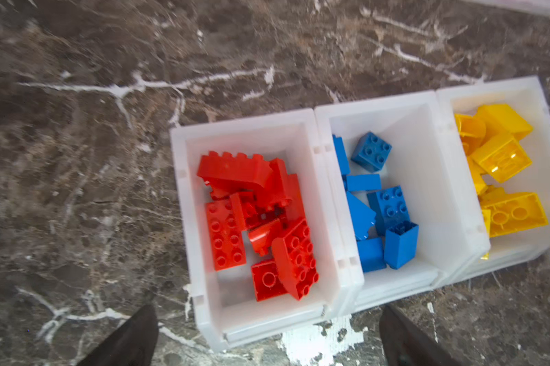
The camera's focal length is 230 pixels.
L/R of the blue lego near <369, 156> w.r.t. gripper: right
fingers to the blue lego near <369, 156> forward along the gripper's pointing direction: 0.18 m
